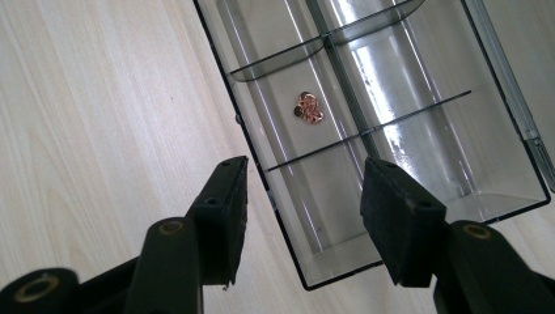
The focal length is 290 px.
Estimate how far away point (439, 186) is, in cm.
18.0
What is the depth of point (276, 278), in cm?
18.5
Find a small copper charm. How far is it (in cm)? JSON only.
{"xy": [308, 107], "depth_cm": 18.3}
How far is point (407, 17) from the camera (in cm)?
18.1
